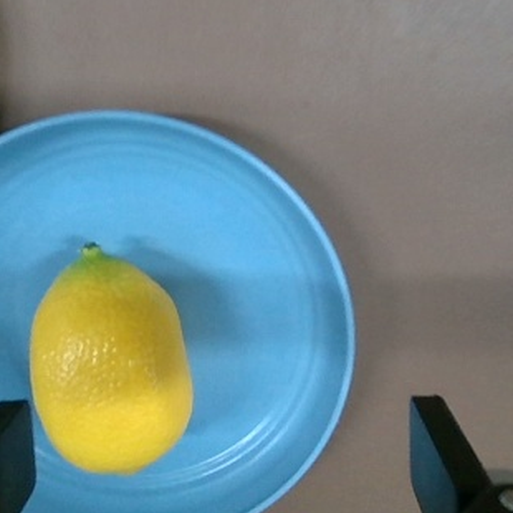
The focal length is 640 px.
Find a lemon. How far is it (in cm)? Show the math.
Location: (111, 358)
Edge pixels: (110, 255), (110, 474)
Span in the image = 474 − 255 = 219 px
Physical span ≈ 8.2 cm
Distance = focal length × physical span ÷ span in the image = 640 × 8.2 ÷ 219 = 24.0 cm
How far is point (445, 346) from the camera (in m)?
0.29
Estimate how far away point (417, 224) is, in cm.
28.4
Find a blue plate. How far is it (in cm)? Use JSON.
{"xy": [262, 254], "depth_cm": 27.3}
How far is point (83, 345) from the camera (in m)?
0.23
